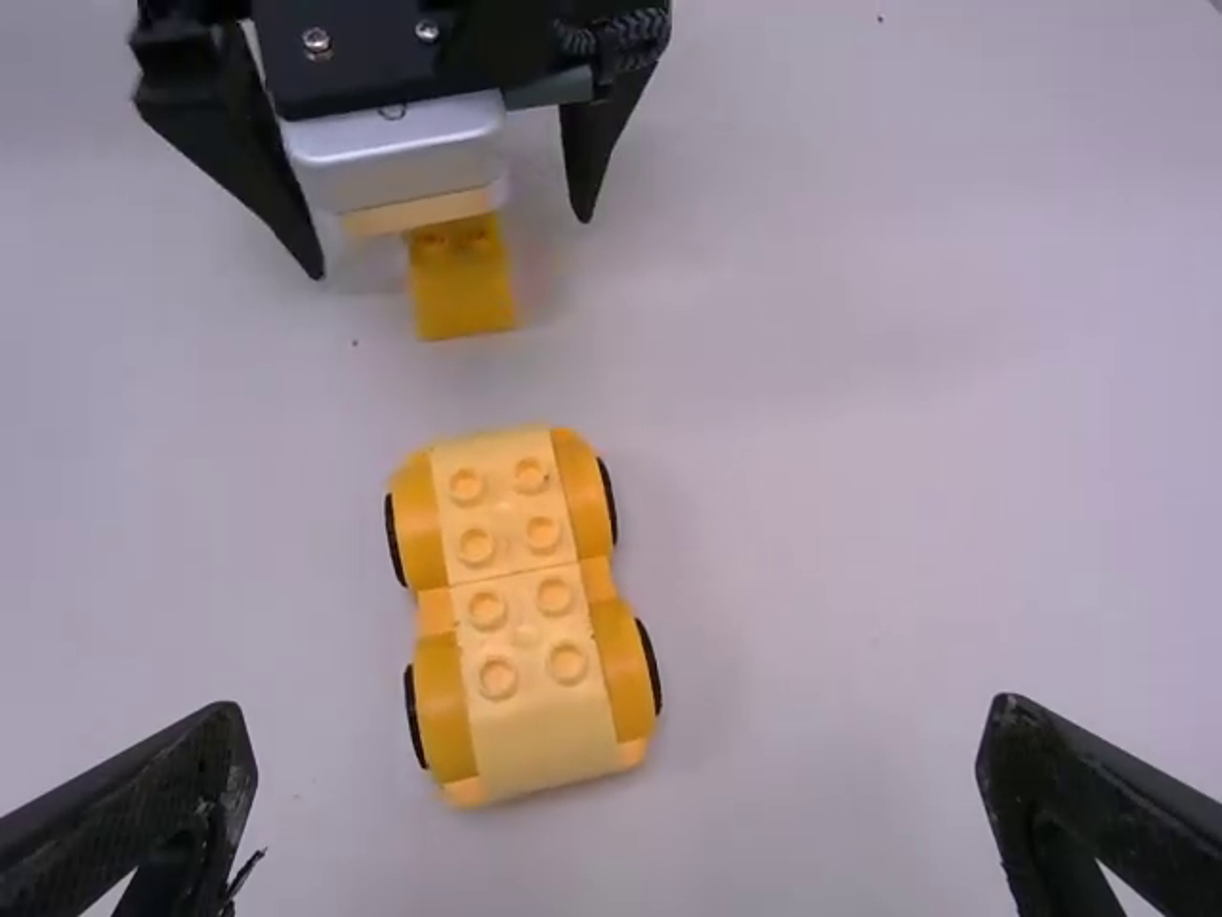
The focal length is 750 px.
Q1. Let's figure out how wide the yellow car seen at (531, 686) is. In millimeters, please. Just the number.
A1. 53

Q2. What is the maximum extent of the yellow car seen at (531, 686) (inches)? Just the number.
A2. 3.5

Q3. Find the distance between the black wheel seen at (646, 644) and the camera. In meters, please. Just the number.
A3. 0.187

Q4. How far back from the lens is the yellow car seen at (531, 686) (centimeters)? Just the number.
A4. 16.9

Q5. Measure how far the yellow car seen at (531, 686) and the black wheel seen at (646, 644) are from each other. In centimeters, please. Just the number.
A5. 3.3

